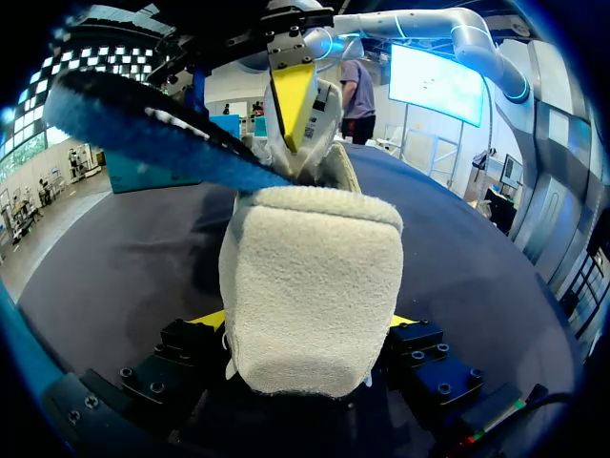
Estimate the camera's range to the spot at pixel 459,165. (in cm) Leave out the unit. 247
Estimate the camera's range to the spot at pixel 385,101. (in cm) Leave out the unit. 375
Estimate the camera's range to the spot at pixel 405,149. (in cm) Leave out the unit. 351
